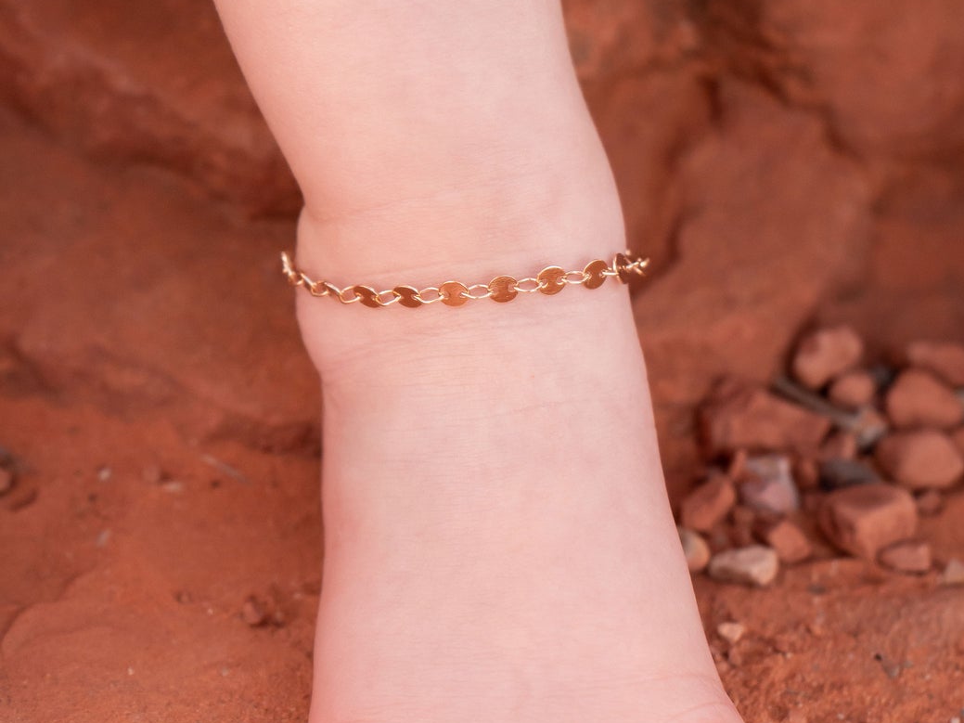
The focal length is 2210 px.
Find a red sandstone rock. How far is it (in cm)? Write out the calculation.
Position in the image: (758, 421)
Edge pixels: (700, 417), (827, 428)
Apparent span = √((827 - 700)² + (428 - 417)²) = 127 px
Actual span ≈ 1.9 cm
Distance = focal length × actual span / apparent span = 2210 × 1.9 / 127 = 33.1 cm
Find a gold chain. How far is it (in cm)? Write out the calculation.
Position in the image: (476, 290)
Edge pixels: (292, 283), (643, 273)
Apparent span = √((643 - 292)² + (283 - 273)²) = 351 px
Actual span ≈ 4.4 cm
Distance = focal length × actual span / apparent span = 2210 × 4.4 / 351 = 27.7 cm
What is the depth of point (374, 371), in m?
0.28
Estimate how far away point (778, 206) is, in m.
0.35
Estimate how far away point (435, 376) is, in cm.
27.7
